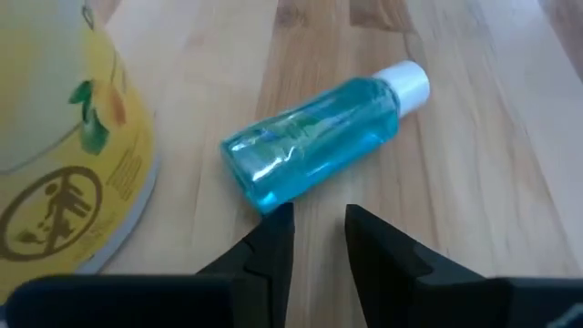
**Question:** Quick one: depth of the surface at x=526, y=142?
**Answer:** about 5.5 in

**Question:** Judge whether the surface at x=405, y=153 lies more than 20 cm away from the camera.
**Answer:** no

